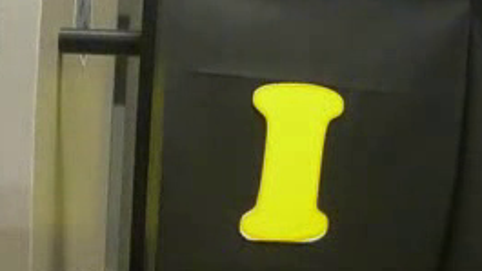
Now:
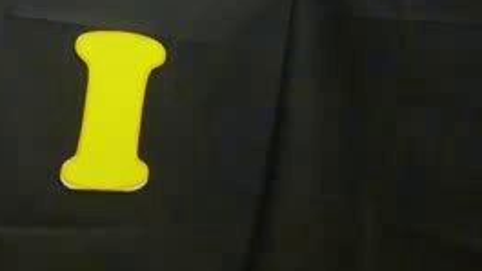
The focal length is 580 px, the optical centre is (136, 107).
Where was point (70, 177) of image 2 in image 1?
[249, 228]
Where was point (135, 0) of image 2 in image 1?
[310, 51]
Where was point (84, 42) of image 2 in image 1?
[262, 95]
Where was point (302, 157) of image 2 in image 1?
out of view
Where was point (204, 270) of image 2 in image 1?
out of view
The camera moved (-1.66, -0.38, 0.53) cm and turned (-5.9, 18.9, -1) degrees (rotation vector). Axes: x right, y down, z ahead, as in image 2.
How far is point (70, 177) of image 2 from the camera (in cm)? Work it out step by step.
Match in image 1: (249, 228)
Lens distortion: too large to triangulate
Depth by eye ≈ 101.2 cm
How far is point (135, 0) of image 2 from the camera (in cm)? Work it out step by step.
Match in image 1: (310, 51)
Lens distortion: too large to triangulate
Depth by eye ≈ 102.3 cm
